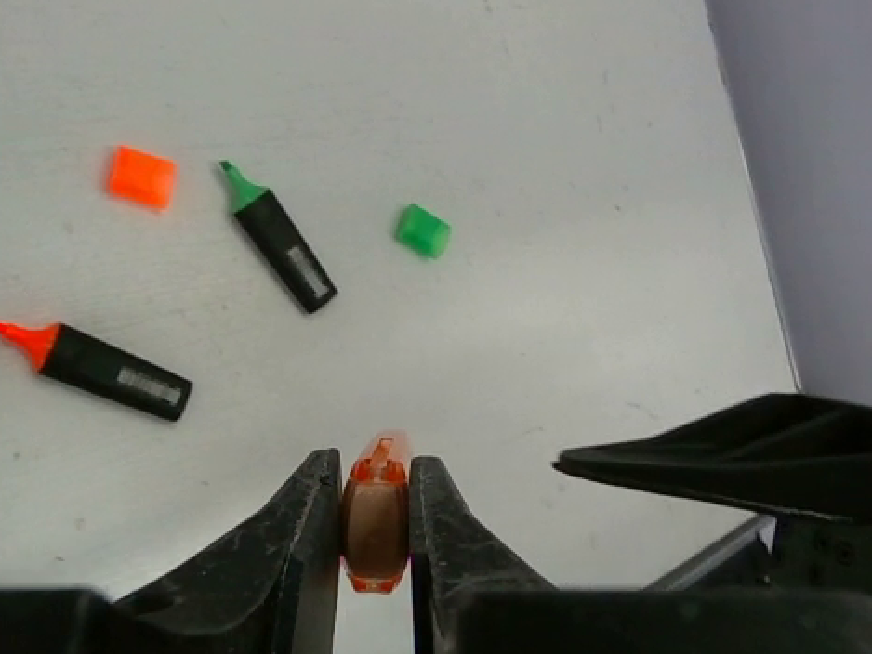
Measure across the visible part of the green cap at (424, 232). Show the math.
True span ≈ 3.4 cm
Edge pixels: (401, 218), (445, 246)
Apparent span = √((445 - 401)² + (246 - 218)²) = 52 px
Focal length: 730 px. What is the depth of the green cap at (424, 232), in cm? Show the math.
Depth = focal length · true span / apparent span = 730 · 3.4 / 52 = 47.7 cm
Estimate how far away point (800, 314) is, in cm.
75.2
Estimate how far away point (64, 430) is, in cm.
36.8
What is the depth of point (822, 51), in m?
0.67
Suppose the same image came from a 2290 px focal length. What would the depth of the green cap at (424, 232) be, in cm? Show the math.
Depth = focal length · true span / apparent span = 2290 · 3.4 / 52 = 149.7 cm
